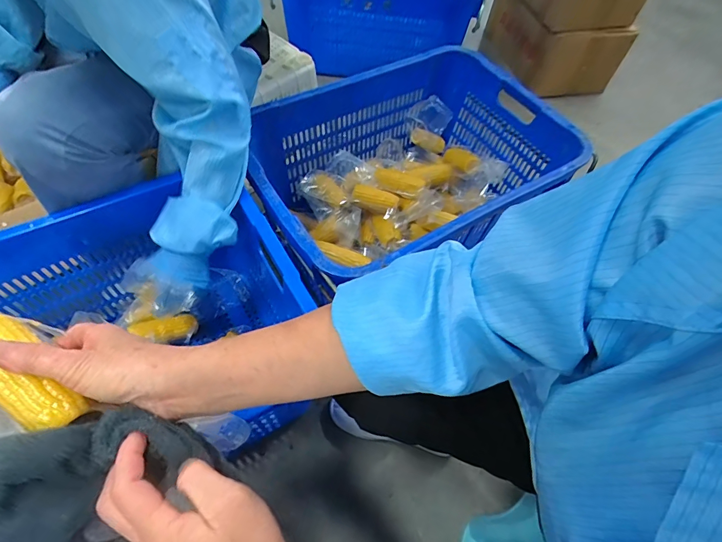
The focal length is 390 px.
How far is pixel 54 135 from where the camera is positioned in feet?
1.67

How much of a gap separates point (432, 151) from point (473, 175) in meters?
0.14

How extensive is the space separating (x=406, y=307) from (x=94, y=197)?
56.5 cm

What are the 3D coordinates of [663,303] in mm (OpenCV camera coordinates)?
(135, 14, 175)

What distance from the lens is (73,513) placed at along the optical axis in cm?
26.9

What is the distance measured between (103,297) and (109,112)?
0.35 meters

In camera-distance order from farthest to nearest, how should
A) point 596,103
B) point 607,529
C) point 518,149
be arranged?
point 596,103 > point 518,149 > point 607,529

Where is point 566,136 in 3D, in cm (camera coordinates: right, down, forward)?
(42.3, -27.5, 80.7)

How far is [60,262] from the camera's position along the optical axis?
0.65 metres

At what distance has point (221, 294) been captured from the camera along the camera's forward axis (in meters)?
0.86

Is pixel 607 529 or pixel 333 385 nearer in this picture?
pixel 607 529

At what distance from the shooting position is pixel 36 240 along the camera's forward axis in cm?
60.9

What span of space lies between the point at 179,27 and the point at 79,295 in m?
0.50

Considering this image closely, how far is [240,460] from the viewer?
714mm

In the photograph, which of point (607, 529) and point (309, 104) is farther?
point (309, 104)

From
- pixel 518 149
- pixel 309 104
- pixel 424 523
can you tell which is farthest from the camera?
pixel 518 149

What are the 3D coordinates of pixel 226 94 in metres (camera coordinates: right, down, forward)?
(-0.184, -0.242, 0.537)

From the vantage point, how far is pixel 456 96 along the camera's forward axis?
3.323ft

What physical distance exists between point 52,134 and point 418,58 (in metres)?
0.80

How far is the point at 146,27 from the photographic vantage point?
1.558 ft

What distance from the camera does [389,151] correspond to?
1.04m

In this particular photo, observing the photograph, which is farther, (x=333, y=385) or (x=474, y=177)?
(x=474, y=177)

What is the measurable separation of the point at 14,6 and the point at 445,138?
94.9 cm
